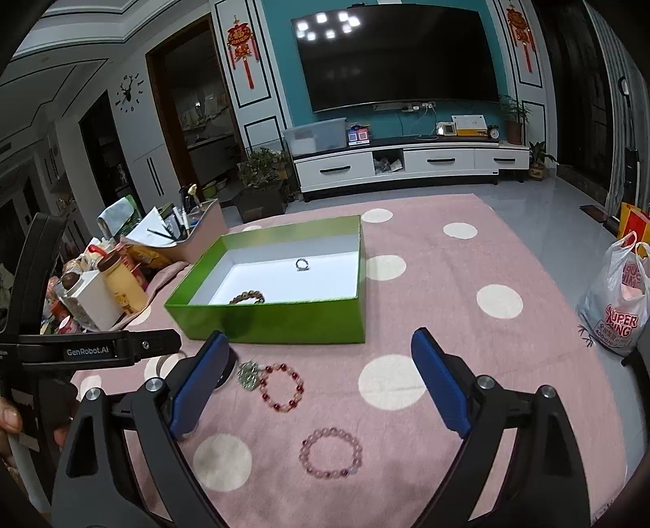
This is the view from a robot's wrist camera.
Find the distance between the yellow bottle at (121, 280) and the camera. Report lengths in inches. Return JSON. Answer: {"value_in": 15.8}
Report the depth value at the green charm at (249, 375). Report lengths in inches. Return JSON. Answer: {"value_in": 10.6}
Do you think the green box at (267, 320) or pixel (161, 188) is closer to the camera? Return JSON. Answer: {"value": "green box at (267, 320)"}
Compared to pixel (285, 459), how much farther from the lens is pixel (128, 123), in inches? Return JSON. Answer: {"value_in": 69.7}
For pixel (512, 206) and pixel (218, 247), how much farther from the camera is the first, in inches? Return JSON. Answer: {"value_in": 35.3}
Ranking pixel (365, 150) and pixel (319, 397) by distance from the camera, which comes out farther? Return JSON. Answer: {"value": "pixel (365, 150)"}
